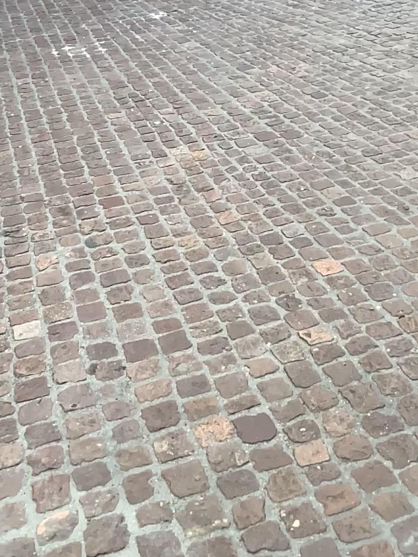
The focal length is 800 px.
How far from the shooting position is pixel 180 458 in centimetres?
209

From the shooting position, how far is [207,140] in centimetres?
388

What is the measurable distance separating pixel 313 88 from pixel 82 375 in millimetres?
2579

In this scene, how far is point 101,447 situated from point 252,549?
515mm

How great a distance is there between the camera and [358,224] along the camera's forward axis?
307 cm

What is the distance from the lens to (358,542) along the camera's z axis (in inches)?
71.6

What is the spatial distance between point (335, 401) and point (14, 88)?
11.2ft

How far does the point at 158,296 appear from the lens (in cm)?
274

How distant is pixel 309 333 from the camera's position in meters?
2.49

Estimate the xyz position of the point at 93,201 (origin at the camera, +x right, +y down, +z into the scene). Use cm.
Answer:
(-49, -33, 340)

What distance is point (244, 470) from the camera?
2032mm

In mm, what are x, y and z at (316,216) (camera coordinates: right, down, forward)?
(425, -242, 3143)

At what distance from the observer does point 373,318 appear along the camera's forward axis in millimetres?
2534

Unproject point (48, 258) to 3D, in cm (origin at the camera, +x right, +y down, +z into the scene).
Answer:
(-60, -8, 301)

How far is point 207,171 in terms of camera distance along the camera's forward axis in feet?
11.7
